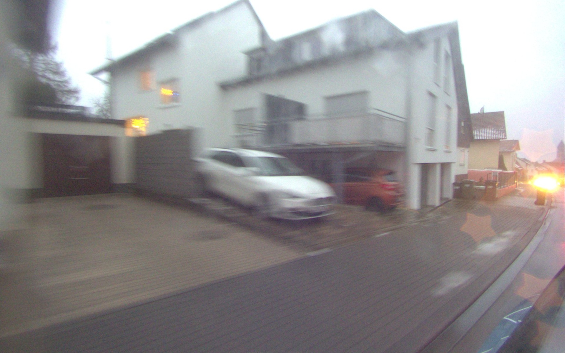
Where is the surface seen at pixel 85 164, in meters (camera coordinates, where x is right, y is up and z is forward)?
(-7.13, 0.30, 10.76)

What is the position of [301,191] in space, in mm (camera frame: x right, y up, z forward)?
(502, -382, 6465)

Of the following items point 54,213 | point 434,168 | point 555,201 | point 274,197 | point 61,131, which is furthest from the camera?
point 555,201

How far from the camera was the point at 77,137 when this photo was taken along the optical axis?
34.8ft

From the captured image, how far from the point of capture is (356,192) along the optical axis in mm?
9728

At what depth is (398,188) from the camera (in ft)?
30.6

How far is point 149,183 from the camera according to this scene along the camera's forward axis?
1068 centimetres

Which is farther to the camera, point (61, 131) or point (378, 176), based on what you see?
point (61, 131)

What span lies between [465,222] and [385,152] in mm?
3774

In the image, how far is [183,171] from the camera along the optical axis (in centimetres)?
885

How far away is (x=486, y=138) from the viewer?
4185 centimetres

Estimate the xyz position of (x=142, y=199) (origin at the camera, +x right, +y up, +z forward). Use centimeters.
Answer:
(-462, -85, 992)

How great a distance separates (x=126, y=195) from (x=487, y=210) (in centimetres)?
1410

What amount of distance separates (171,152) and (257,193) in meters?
3.96

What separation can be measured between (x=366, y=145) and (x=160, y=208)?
6254mm

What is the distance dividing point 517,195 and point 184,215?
19635mm

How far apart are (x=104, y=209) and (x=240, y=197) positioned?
3923 millimetres

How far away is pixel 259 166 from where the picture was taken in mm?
8553

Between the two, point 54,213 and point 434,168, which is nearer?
point 54,213

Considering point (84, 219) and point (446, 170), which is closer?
point (84, 219)

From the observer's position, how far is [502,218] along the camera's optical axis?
970 cm

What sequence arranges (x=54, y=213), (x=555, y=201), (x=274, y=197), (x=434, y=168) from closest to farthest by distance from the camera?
(x=274, y=197) → (x=54, y=213) → (x=434, y=168) → (x=555, y=201)

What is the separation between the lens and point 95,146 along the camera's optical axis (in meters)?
11.0
